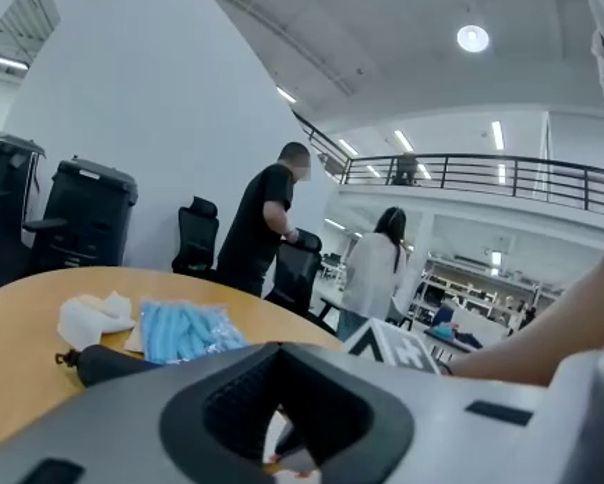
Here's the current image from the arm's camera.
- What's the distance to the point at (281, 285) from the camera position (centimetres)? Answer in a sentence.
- The point at (281, 285) lies at roughly 182 cm from the camera.
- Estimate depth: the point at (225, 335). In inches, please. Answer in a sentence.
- The distance between the lens and the point at (225, 335) is 17 in.
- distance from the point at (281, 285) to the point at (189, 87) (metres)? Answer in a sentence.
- The segment joining the point at (281, 285) and the point at (189, 87) has a length of 2.13 m.
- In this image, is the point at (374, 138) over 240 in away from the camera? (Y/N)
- N
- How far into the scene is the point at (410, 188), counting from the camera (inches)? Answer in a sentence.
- In this image, the depth of the point at (410, 188) is roughly 153 in.
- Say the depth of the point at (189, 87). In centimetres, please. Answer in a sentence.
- Measured from the camera, the point at (189, 87) is 161 cm away.
